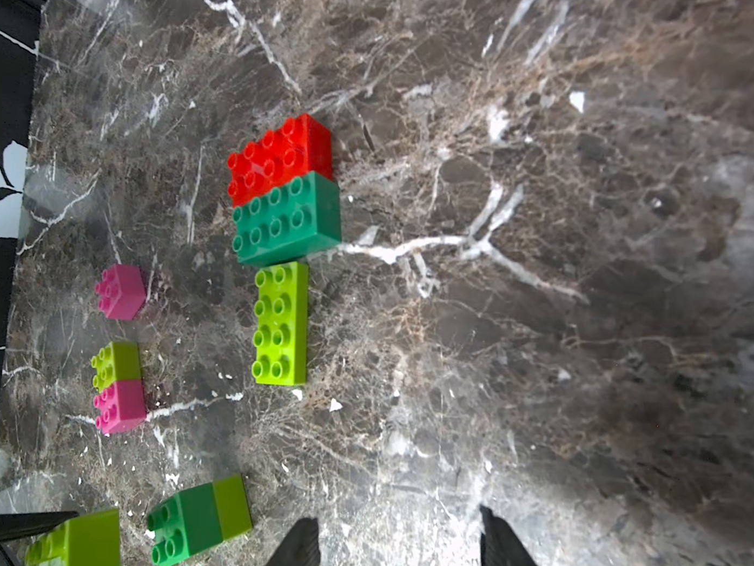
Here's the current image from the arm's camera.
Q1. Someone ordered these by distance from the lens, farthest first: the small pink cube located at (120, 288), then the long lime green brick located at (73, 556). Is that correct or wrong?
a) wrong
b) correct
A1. b

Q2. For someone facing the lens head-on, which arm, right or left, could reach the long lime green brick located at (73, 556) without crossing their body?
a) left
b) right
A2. b

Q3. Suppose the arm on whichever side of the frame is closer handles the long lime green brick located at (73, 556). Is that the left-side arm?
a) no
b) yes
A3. b

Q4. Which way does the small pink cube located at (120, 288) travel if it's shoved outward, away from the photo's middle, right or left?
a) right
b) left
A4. b

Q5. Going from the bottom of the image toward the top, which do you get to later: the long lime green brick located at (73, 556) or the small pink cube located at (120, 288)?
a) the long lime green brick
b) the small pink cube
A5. b

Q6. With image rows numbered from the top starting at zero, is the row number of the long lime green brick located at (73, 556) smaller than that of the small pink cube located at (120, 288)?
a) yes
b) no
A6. b

